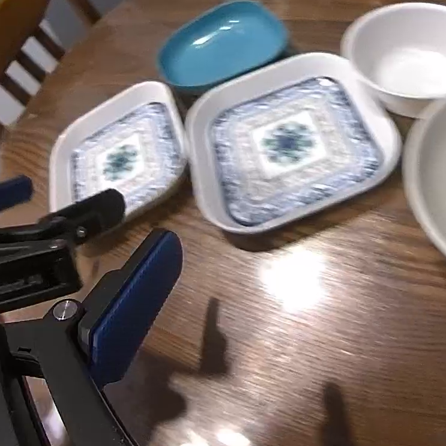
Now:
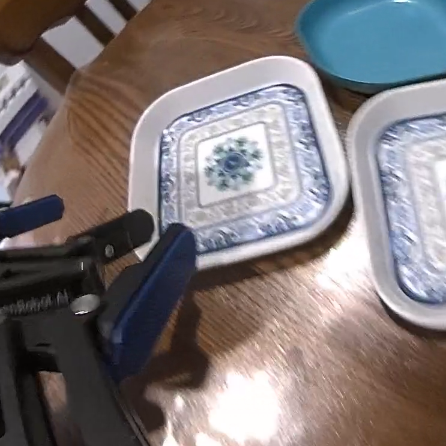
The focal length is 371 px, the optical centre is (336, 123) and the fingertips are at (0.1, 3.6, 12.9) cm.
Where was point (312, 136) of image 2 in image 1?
[170, 133]
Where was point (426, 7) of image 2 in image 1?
[247, 25]
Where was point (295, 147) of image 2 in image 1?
[159, 142]
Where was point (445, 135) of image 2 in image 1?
[260, 112]
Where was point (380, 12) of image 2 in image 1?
[215, 36]
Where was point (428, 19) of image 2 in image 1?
[248, 33]
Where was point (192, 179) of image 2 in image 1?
[94, 180]
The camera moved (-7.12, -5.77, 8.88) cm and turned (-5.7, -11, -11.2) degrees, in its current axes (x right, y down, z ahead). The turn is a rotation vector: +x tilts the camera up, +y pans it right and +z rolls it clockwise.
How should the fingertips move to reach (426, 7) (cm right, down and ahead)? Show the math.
Same point in image 1: (247, 25)
Lens distortion: too large to triangulate
Estimated depth: about 30.6 cm
Right of the camera: about 7.8 cm
Down from the camera: about -10.1 cm
Offset = (right, down, depth) - fingertips = (7.8, -10.1, 30.6) - (0.1, 3.6, 12.9) = (7.7, -13.7, 17.7) cm
Would the fingertips close on that exact spot? no
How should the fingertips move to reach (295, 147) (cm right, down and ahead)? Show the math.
Same point in image 1: (159, 142)
Lens distortion: significant, but it mostly cancels in the depth
Corrected for the turn = (159, 142) rotated by (5.7, 11, 11.2) degrees = (242, 79)
Shift in y = 79 - 147 = -68 px
Pixels from centre = 79 - 123 = -44 px
Depth = (focal length * move down - pixels from centre * move ahead) / shift = (371 * (-5.77) - (-44) * 8.88) / (-68) = (-2140.67 - (-390.72)) / (-68) = -1749.95 / (-68) = 25.7 cm
Right of the camera = (x - centre x) * depth / focal length = (295 - 336) * 25.7 / 371 = -2.8 cm
Down from the camera = (y - centre y) * depth / focal length = (147 - 123) * 25.7 / 371 = 1.7 cm
Offset = (right, down, depth) - fingertips = (-2.8, 1.7, 25.7) - (0.1, 3.6, 12.9) = (-2.9, -1.9, 12.8) cm
Would the fingertips close on that exact spot? no
